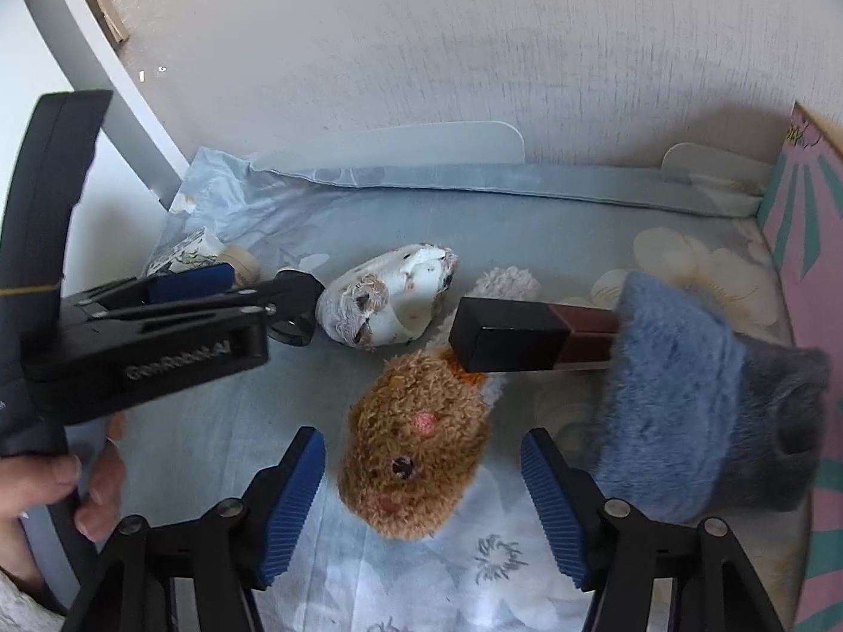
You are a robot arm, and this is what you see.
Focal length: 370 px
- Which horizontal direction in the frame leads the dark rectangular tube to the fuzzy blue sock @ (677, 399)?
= right
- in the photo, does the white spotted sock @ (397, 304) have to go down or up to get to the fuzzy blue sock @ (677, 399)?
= down
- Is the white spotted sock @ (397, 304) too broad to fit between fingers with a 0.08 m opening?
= no
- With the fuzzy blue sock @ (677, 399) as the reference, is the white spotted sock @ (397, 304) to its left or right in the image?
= left
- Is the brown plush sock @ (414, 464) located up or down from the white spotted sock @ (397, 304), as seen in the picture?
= down
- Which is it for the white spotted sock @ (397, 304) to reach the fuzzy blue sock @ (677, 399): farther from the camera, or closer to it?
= closer
